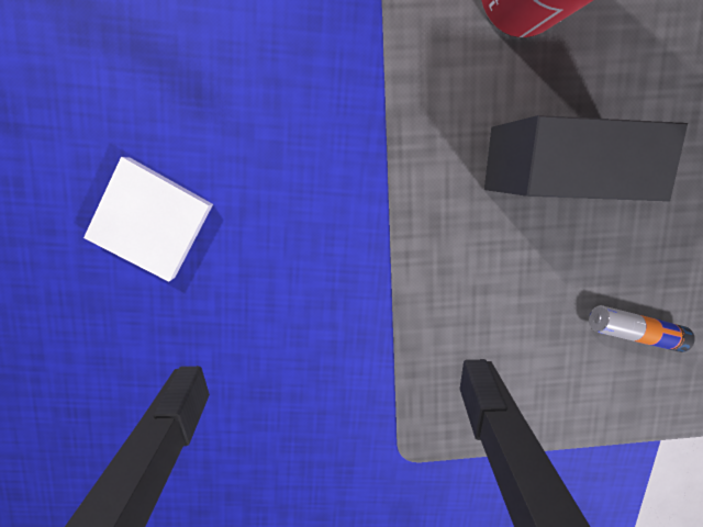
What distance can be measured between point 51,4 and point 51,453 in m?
0.286

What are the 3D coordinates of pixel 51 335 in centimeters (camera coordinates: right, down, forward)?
(-19.6, 4.7, 25.6)

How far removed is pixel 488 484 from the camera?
30.5 centimetres

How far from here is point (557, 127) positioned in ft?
0.614

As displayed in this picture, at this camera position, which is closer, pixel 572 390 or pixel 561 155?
pixel 561 155

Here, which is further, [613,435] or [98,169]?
[613,435]

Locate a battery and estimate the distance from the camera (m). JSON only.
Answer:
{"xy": [640, 328], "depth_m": 0.259}

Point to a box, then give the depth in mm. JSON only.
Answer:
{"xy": [584, 158], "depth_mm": 191}

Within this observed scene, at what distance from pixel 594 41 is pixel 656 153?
3.41 inches

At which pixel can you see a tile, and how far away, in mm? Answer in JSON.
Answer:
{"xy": [147, 219], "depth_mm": 233}

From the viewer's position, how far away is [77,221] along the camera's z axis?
240 millimetres

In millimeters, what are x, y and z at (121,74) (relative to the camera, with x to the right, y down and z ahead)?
(-130, -107, 222)

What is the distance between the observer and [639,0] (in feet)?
0.748

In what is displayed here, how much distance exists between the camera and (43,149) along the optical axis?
0.229 meters

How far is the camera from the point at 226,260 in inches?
9.89

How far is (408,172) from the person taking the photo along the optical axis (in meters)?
0.244

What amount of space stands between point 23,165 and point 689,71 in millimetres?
403

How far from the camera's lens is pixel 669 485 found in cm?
107.9

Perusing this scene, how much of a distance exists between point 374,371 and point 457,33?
21.9cm

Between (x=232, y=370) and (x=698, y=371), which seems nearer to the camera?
(x=232, y=370)
